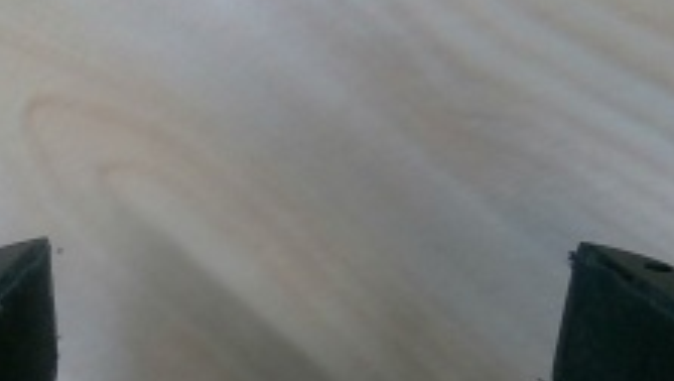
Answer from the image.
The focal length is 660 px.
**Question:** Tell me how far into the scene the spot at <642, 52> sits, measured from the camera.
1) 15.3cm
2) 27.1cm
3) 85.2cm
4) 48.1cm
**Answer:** 1

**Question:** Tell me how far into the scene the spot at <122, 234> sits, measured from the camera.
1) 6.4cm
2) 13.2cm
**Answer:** 2

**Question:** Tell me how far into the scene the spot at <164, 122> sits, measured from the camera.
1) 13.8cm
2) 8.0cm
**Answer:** 1

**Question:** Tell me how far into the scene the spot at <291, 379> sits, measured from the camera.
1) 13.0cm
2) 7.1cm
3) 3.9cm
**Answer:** 1

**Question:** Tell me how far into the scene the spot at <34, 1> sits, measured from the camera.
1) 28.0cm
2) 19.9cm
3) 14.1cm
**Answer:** 3

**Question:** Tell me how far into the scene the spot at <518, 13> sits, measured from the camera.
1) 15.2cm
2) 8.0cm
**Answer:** 1

